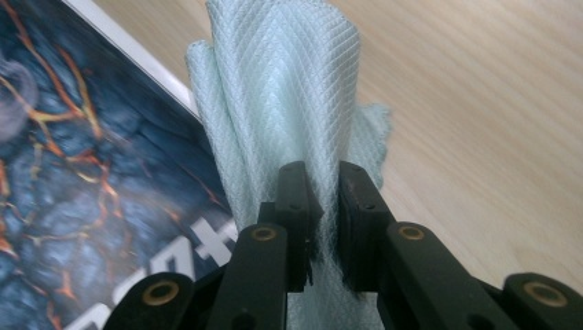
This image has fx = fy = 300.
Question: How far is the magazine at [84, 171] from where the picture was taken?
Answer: approximately 5.5 inches

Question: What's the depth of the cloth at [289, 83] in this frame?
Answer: approximately 3.9 inches

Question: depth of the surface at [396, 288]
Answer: approximately 2.5 inches

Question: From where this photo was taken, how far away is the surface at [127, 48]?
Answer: approximately 6.0 inches

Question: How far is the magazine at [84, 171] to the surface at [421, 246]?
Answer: approximately 5.8 inches

